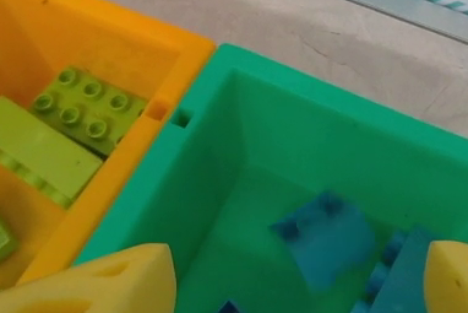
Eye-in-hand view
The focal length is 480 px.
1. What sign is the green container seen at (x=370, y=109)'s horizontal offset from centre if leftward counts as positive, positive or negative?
negative
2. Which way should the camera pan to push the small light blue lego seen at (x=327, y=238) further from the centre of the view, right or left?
left
